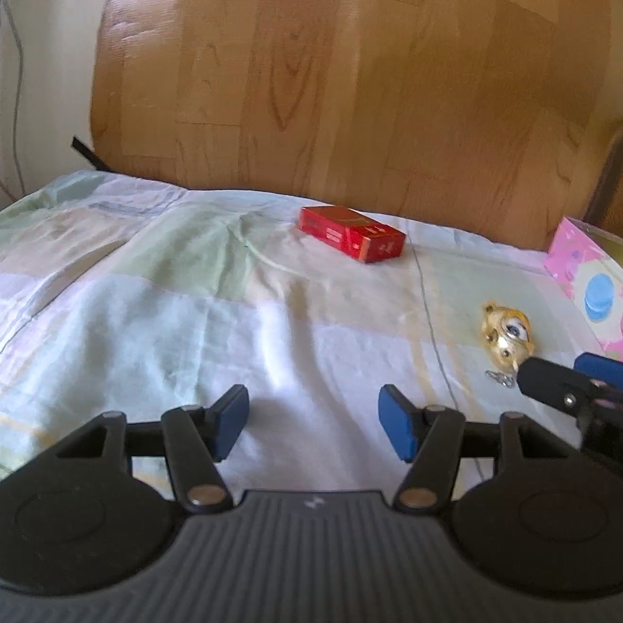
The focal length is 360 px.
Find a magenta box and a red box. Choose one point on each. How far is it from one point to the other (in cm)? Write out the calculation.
Magenta box: at (588, 260), depth ≈ 29.4 cm
Red box: at (364, 238), depth ≈ 28.9 cm
Difference in the image plane ≈ 24.9 cm
Depth difference = 29.4 − 28.9 = 0.5 cm
Straight-line distance = √(difference in the image plane² + depth difference²) = √(24.9² + 0.5²) = 24.9 cm
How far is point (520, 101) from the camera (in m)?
0.33
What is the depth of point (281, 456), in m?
0.14
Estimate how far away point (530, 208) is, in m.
0.41
